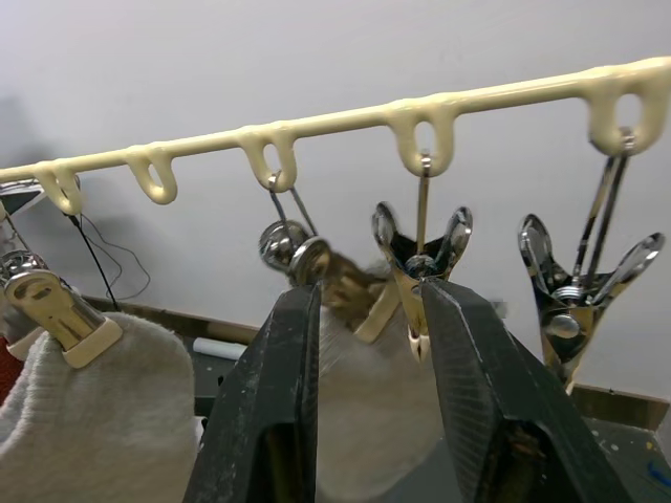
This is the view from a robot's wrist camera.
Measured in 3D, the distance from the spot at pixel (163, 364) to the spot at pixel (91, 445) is 4 cm.
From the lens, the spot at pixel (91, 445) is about 16 cm away.
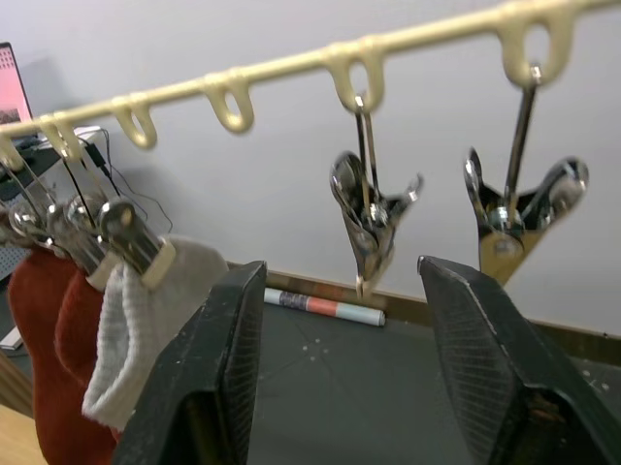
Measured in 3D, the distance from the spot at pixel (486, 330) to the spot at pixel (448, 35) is 9 cm.
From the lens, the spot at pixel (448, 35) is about 11 cm away.
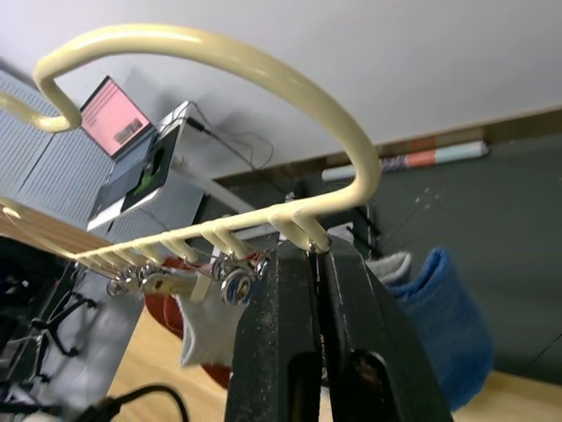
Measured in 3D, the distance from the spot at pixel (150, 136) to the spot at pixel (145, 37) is 124 cm.
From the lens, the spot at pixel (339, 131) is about 7 cm away.
